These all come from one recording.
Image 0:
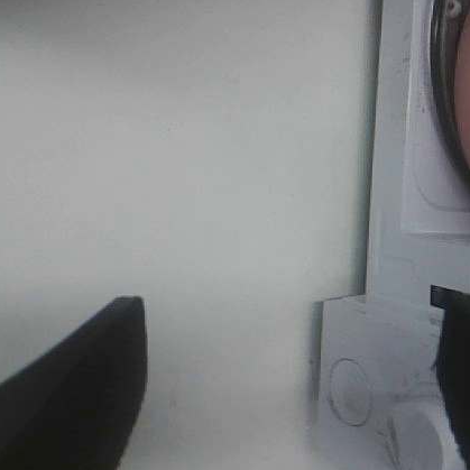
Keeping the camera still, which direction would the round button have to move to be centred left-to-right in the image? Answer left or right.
left
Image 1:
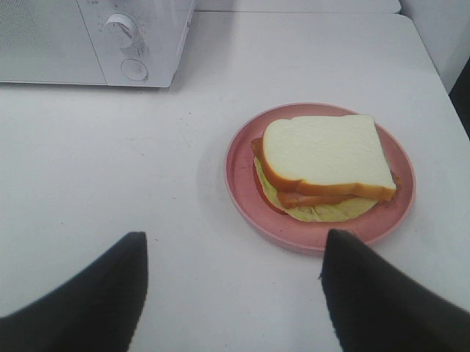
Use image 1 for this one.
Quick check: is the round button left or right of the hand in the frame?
left
